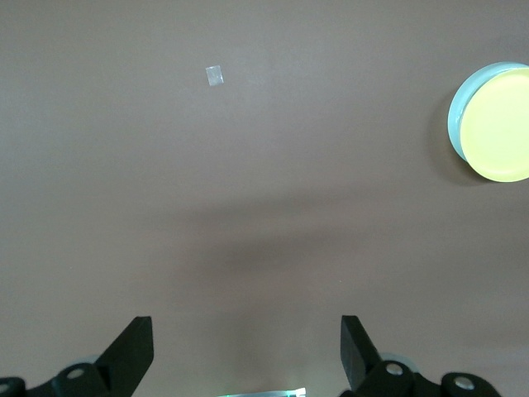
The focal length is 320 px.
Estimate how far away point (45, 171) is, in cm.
57.2
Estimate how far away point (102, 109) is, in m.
0.548
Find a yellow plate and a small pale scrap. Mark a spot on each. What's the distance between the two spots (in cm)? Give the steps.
Yellow plate: at (494, 121), depth ≈ 53.6 cm
Small pale scrap: at (213, 72), depth ≈ 53.5 cm
Difference across the image ≈ 48.1 cm
Depth difference = 53.6 - 53.5 = 0.1 cm
Total distance = √(difference across the image² + depth difference²) = √(48.1² + 0.1²) = 48.1 cm
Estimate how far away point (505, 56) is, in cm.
53.6
